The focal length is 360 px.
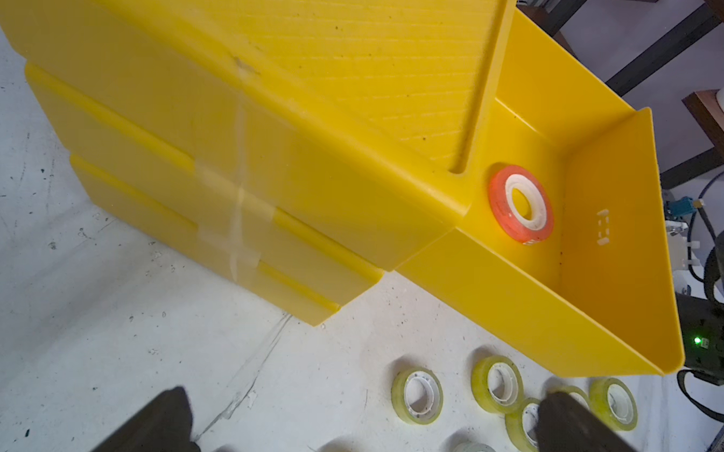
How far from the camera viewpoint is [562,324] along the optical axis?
172mm

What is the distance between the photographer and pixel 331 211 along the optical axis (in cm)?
16.2

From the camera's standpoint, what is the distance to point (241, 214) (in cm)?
19.8

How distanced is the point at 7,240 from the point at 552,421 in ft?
1.166

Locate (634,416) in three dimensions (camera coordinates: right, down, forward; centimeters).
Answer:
(29.6, 19.2, 39.7)

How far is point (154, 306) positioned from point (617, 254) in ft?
1.072

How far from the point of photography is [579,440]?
8.4cm

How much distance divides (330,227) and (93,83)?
0.384 feet

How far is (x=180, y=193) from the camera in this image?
8.14 inches

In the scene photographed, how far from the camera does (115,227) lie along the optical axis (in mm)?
298

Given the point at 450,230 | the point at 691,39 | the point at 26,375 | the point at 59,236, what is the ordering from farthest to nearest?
the point at 691,39 → the point at 59,236 → the point at 26,375 → the point at 450,230

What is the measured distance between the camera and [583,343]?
0.585 ft

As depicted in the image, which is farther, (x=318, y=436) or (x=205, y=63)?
(x=318, y=436)

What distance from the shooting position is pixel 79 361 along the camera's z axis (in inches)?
10.24

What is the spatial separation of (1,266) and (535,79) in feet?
1.341

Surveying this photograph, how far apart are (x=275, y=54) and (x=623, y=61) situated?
0.730m

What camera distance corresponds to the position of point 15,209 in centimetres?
27.9

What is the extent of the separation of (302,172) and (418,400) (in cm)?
26.0

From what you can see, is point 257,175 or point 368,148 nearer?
point 368,148

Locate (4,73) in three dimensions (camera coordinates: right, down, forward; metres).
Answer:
(-0.308, -0.124, 0.312)

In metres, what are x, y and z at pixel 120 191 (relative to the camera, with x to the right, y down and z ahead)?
(-0.157, -0.022, 0.240)

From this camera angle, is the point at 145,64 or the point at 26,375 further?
the point at 26,375

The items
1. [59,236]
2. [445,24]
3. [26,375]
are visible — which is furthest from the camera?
[59,236]
